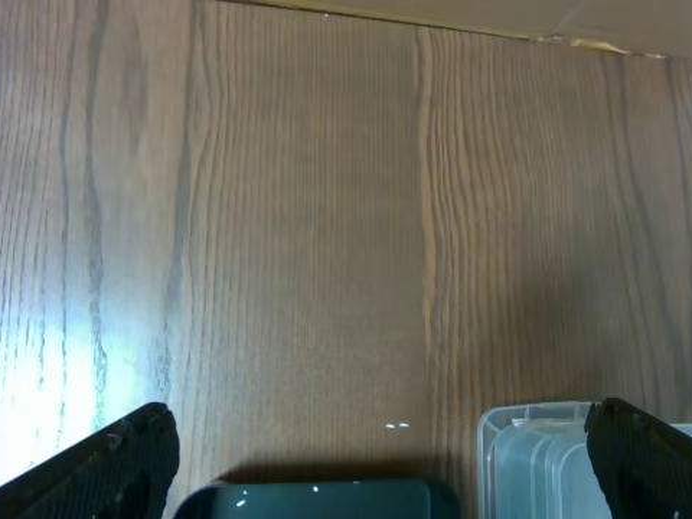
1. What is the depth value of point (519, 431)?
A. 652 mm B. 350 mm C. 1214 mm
B
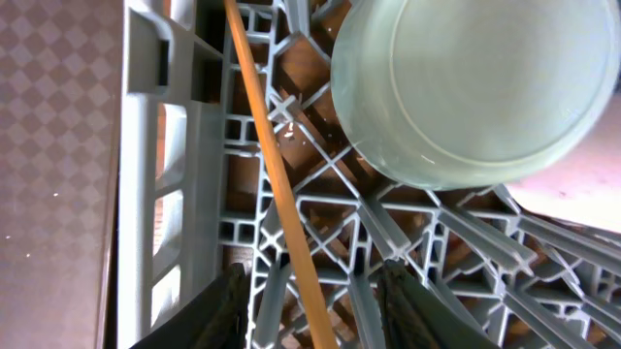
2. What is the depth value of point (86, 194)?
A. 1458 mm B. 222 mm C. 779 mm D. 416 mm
B
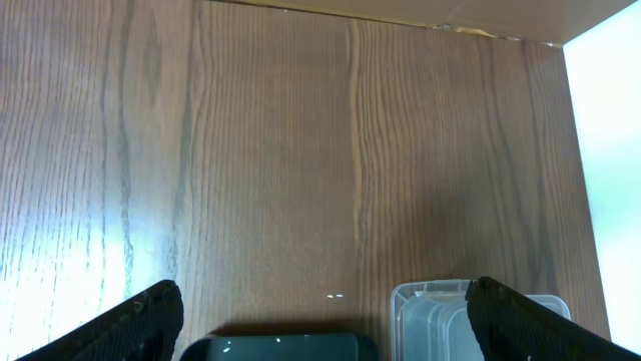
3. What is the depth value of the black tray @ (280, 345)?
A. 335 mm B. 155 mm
A
